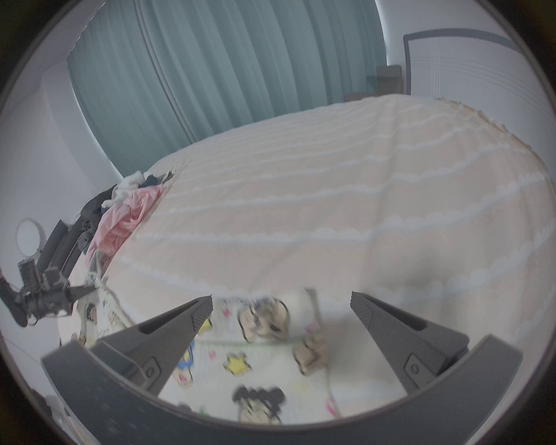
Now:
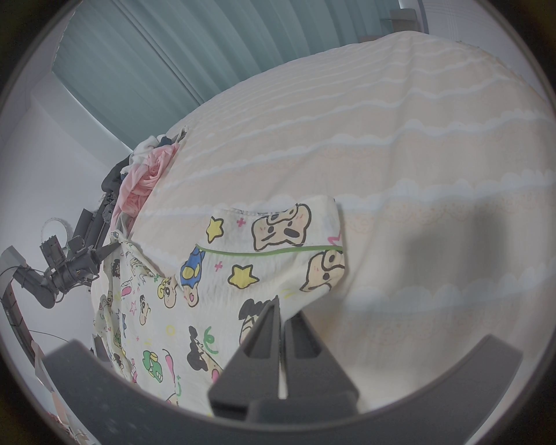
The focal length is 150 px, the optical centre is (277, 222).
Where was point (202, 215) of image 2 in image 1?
[183, 289]
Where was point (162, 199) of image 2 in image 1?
[141, 250]
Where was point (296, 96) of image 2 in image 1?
[283, 165]
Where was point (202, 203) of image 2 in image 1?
[184, 275]
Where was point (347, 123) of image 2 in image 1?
[329, 211]
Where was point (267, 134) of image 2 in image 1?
[252, 208]
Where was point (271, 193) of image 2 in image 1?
[254, 283]
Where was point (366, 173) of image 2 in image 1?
[343, 274]
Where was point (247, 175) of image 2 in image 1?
[230, 255]
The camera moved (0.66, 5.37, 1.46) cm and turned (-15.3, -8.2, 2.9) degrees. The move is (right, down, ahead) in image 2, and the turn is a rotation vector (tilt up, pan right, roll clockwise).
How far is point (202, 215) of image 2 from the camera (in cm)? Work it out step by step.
In image 1: (183, 289)
Lens distortion: too large to triangulate
Estimated depth ≈ 18.9 cm
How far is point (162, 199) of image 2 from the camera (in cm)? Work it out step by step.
In image 1: (141, 250)
Lens distortion: too large to triangulate
Estimated depth ≈ 29.5 cm
